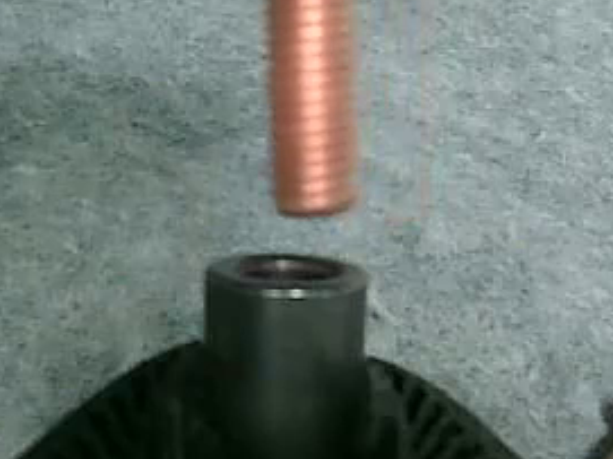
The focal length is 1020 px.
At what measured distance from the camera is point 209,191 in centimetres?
28.0

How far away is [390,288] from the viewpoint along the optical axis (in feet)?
0.856

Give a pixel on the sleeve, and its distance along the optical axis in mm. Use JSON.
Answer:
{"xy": [283, 313], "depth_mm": 109}

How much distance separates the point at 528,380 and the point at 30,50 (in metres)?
0.182

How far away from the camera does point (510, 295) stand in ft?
0.865

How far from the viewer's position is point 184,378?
11.7 centimetres

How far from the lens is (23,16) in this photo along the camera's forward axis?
0.331 meters

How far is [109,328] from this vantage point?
0.243 metres

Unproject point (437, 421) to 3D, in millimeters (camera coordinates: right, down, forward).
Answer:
(15, 21, 114)

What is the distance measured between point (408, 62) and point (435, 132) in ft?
0.123

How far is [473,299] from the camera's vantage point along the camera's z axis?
262 mm

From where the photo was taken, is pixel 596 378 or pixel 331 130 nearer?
pixel 331 130

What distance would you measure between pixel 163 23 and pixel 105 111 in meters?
0.051

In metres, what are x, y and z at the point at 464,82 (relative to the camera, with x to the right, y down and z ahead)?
(0.052, -0.048, 0.331)

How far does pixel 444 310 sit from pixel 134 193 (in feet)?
0.291

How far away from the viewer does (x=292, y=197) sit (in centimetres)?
9.6

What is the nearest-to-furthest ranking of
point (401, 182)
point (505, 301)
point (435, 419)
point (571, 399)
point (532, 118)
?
point (435, 419)
point (571, 399)
point (505, 301)
point (401, 182)
point (532, 118)

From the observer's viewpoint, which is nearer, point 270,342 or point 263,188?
point 270,342
